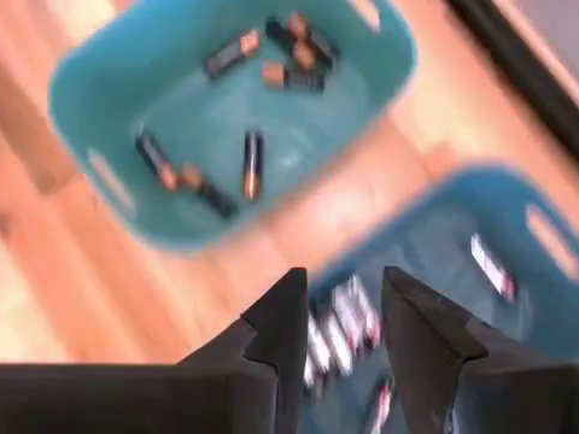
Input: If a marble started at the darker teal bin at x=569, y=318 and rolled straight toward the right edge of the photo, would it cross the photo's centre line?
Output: no
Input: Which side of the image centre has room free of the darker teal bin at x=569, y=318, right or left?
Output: left
